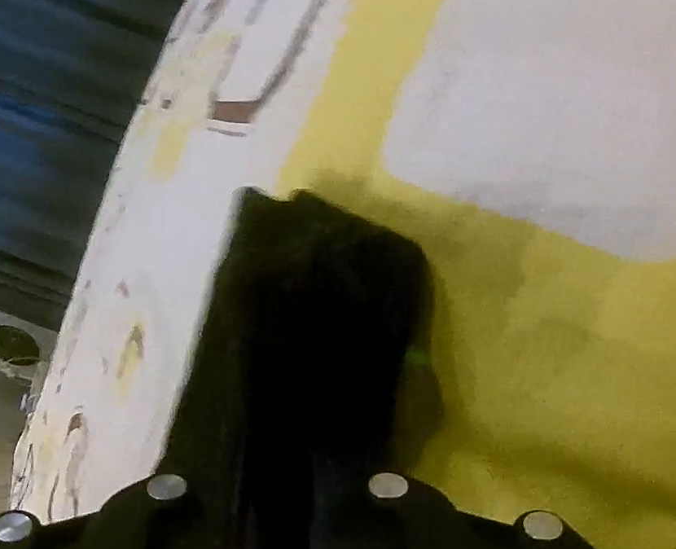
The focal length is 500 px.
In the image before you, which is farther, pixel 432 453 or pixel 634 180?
pixel 432 453

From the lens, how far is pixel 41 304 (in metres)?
2.841

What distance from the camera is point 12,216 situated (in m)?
2.590

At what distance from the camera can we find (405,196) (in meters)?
0.160

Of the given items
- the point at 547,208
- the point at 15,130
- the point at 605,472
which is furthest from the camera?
the point at 15,130

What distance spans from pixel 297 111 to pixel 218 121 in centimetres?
16.0

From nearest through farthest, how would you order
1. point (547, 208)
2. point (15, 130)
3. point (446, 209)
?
1. point (547, 208)
2. point (446, 209)
3. point (15, 130)

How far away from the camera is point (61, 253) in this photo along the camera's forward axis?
9.188ft

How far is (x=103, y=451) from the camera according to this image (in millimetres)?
408

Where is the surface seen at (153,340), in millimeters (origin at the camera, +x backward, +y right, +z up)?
(-355, -138, -50)

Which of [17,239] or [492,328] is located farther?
[17,239]

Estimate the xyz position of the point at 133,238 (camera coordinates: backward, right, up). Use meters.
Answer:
(-0.609, -0.266, 0.047)

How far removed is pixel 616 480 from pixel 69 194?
316.2 centimetres

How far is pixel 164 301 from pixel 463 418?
291 millimetres

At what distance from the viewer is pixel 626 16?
0.102 metres

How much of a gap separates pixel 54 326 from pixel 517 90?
3.408 meters

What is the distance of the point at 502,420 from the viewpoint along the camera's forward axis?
10.6cm

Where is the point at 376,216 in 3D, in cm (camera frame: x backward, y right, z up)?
(-17.0, 1.3, 2.0)

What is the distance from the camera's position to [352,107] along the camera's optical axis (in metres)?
0.208

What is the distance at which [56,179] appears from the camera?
263.8 cm

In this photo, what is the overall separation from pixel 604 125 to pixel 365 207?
0.093m

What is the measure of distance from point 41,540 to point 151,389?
0.276 meters

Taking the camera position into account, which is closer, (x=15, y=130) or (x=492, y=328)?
(x=492, y=328)
